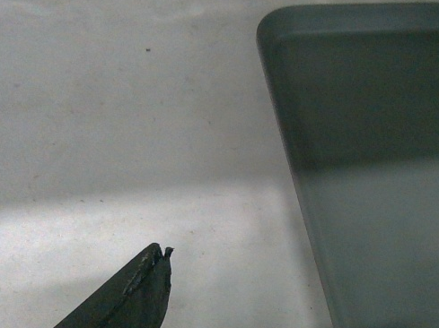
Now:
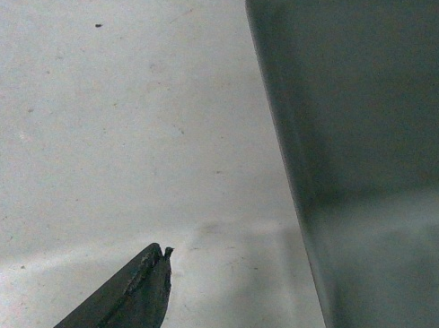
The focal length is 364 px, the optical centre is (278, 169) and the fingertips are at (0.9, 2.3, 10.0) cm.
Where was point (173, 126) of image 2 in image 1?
[203, 118]
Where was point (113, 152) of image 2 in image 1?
[160, 133]
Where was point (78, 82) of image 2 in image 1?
[133, 86]
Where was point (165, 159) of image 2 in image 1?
[196, 139]
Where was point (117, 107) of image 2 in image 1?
[162, 105]
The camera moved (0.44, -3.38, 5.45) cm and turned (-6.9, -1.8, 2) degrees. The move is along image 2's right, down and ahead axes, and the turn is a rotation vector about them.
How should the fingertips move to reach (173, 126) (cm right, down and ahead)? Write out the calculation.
Match in image 1: (203, 118)
Lens distortion: small
Without the rotation = (203, 118) rotated by (6.9, 1.8, -2) degrees = (211, 75)
Parallax in y = 75 − 126 = -51 px
Pixels from centre = 75 − 169 = -94 px
Depth = (focal length × move down − pixels from centre × move ahead) / parallax = (364 × (-3.38) − (-94) × 5.45) / (-51) = (-1230.32 − (-512.3)) / (-51) = -718.02 / (-51) = 14.1 cm
Right of the camera = (x − centre x) × depth / focal length = (173 − 278) × 14.1 / 364 = -4.1 cm
Down from the camera = (y − centre y) × depth / focal length = (126 − 169) × 14.1 / 364 = -1.7 cm
From the fingertips = (right, down, depth) − fingertips = (-4.1, -1.7, 14.1) − (0.9, 2.3, 10.0) = (-5.0, -4.0, 4.1) cm
Would closing now pinch that exact spot? no
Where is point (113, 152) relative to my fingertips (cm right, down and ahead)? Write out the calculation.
Match in image 1: (160, 133)
Lens distortion: small
Without the rotation = (160, 133) rotated by (6.9, 1.8, -2) degrees = (168, 93)
Parallax in y = 93 − 152 = -59 px
Pixels from centre = 93 − 169 = -76 px
Depth = (focal length × move down − pixels from centre × move ahead) / parallax = (364 × (-3.38) − (-76) × 5.45) / (-59) = (-1230.32 − (-414.2)) / (-59) = -816.12 / (-59) = 13.8 cm
Right of the camera = (x − centre x) × depth / focal length = (113 − 278) × 13.8 / 364 = -6.3 cm
Down from the camera = (y − centre y) × depth / focal length = (152 − 169) × 13.8 / 364 = -0.6 cm
From the fingertips = (right, down, depth) − fingertips = (-6.3, -0.6, 13.8) − (0.9, 2.3, 10.0) = (-7.2, -2.9, 3.8) cm
Would closing now pinch that exact spot? no
